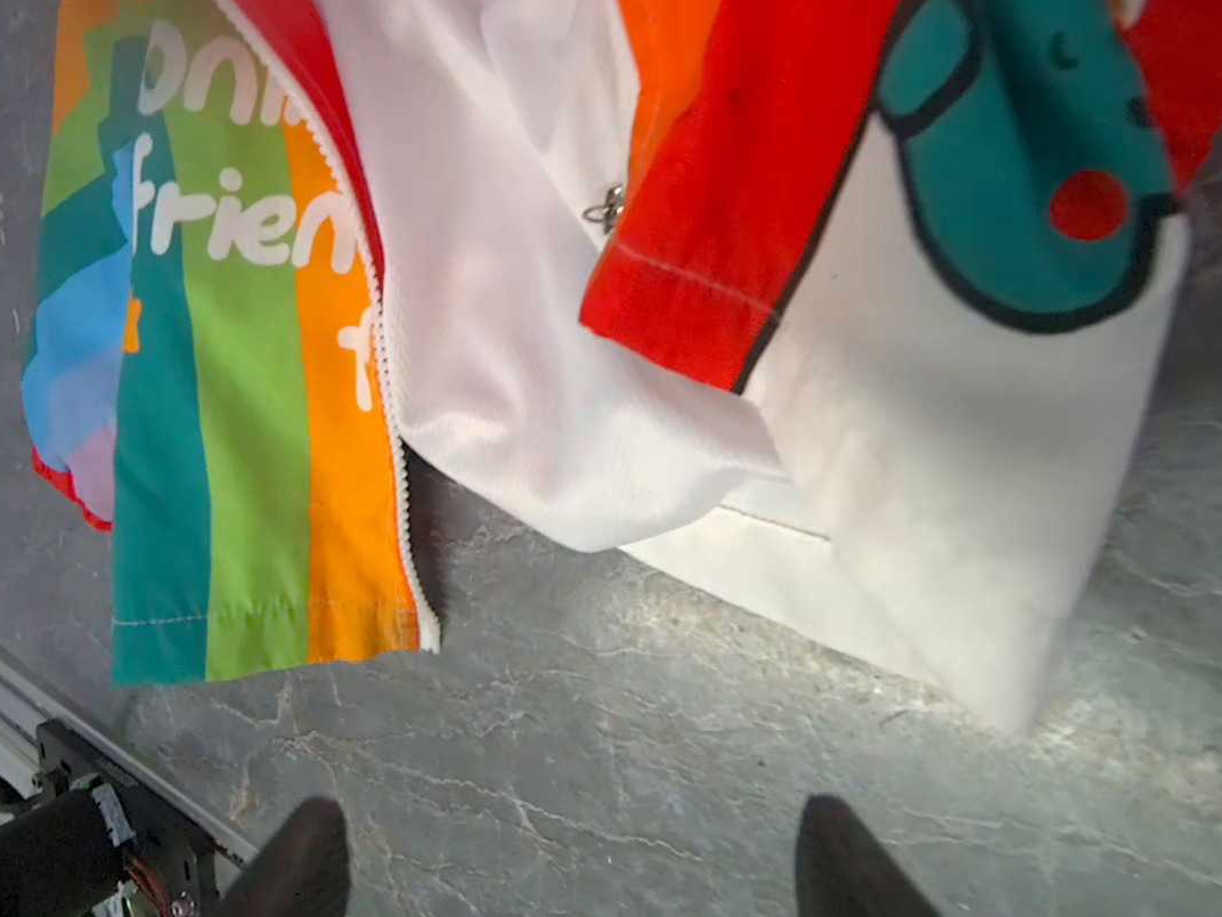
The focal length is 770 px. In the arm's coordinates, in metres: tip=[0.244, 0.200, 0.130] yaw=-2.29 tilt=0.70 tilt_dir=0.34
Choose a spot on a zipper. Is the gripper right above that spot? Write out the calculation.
Zipper: pixel (432, 629)
Going straight down, the gripper lands at: (827, 575)
Error right in the picture ≈ -0.140 m
Error up in the picture ≈ -0.051 m
Picture right, in the arm's axes = (cos(yaw), sin(yaw)) = (cos(-2.29), sin(-2.29)) = (-0.659, -0.752)
Picture up, in the arm's axes = (-sin(yaw), cos(yaw)) = (0.752, -0.659)
Move = error right · picture right + error up · picture up = -0.140 · (-0.659, -0.752) + (-0.051) · (0.752, -0.659) = (0.054, 0.139) m
Target = tip + move = (0.244, 0.200) + (0.054, 0.139) = (0.298, 0.339) m
Length of the move = √(0.054² + 0.139²) = 0.149 m
Lined up (within 0.02 m)? 0.149 ≥ 0.02, so no
